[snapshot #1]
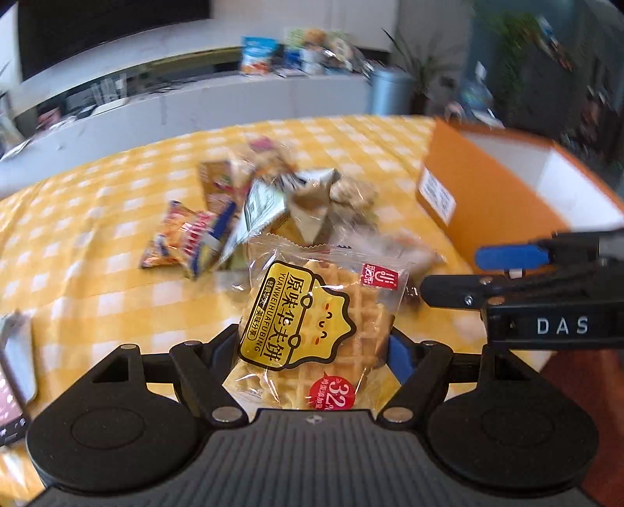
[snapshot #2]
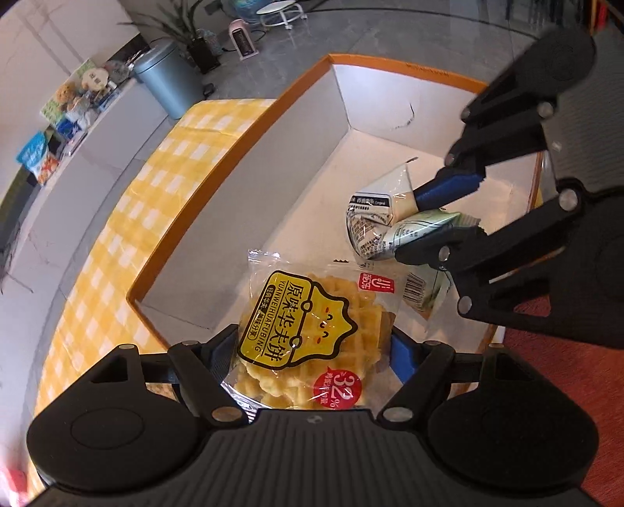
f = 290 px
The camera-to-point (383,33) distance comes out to 1119 mm.
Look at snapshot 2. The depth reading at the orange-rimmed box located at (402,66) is 204 mm.
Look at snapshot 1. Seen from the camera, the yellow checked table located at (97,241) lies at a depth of 284 mm.
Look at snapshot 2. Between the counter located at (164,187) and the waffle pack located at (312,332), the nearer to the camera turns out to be the waffle pack.
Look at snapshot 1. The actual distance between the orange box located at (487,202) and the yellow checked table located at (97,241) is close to 435 mm.
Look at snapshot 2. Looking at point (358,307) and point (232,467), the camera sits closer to point (232,467).
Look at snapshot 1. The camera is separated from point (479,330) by 227 mm.
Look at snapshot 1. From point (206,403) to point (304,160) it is 407 mm.
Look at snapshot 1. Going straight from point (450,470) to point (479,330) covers 222 mm.
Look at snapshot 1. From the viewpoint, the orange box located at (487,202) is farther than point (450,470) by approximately 199 mm.
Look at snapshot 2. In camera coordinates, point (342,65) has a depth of 239 mm.
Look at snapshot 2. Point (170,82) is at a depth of 1066 mm.
